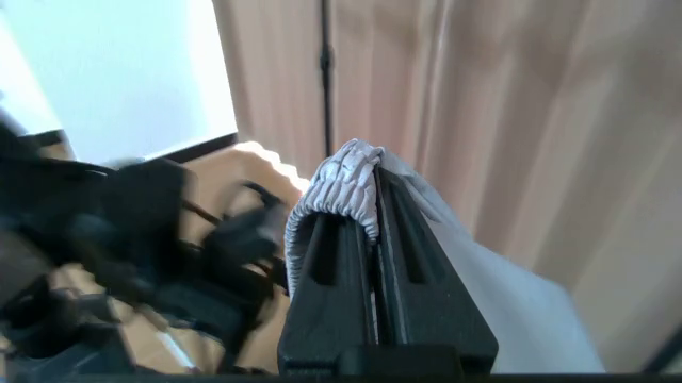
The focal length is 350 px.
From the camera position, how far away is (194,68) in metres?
1.926

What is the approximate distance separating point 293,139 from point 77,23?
121.9cm

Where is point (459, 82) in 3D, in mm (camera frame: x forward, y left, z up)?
(787, -272, 256)

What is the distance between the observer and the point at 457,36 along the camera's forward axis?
730 millimetres

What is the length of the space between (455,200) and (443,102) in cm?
29.3

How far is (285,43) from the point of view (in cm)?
110.8

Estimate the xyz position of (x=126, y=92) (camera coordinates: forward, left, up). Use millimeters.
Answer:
(1825, 1151, 548)

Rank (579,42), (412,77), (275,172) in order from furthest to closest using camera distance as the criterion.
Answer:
(275,172) > (412,77) > (579,42)

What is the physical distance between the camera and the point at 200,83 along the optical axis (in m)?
1.983

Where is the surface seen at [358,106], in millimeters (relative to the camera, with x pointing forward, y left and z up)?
(1040, -53, 262)

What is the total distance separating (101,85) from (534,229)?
6.712 feet

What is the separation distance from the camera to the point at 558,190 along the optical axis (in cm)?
75.9

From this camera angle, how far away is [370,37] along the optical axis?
85.6 cm

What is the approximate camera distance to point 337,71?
1037 mm

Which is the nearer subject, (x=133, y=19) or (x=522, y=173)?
(x=522, y=173)

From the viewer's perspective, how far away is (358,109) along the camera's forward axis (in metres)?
1.041

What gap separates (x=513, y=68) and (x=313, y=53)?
22.82 inches

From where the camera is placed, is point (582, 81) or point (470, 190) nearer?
point (582, 81)

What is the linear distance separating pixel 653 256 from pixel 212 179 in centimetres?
167.0

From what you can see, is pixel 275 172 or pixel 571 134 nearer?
pixel 571 134

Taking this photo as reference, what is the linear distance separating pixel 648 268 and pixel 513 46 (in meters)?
0.538

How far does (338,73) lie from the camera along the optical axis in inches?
41.01

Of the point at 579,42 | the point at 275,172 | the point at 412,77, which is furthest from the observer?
the point at 275,172
